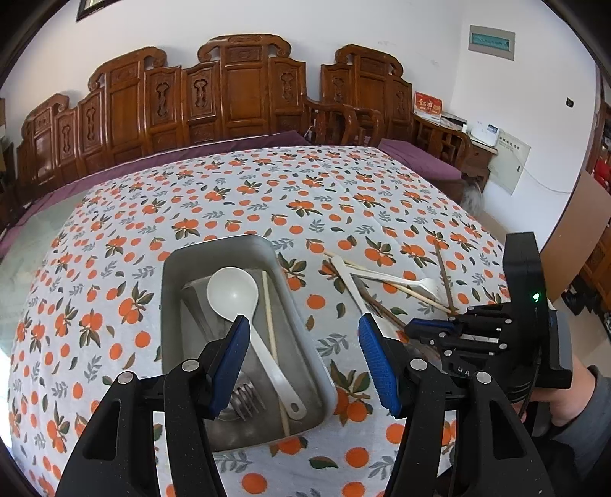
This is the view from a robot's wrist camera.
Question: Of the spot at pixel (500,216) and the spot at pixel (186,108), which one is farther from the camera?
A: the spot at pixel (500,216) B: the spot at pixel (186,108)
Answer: A

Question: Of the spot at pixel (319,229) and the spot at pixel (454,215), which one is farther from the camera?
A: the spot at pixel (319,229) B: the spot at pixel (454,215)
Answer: B

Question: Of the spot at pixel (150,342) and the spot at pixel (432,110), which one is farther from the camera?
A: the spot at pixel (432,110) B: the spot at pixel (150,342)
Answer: A

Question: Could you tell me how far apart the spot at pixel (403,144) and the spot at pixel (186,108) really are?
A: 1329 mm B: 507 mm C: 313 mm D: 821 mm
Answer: A

